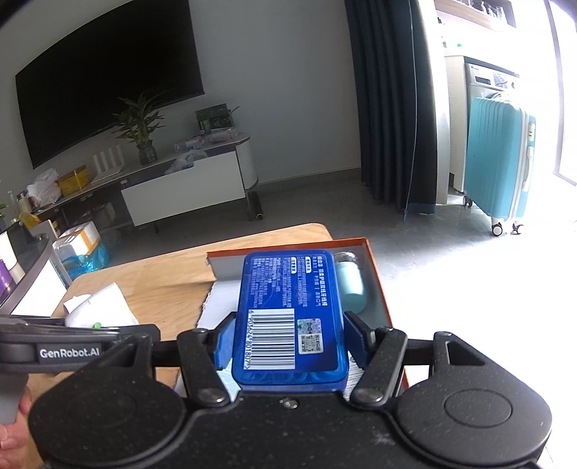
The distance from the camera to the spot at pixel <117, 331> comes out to 5 inches.
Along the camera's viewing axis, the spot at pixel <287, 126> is 58 inches out.
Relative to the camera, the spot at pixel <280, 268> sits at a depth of 6 inches.
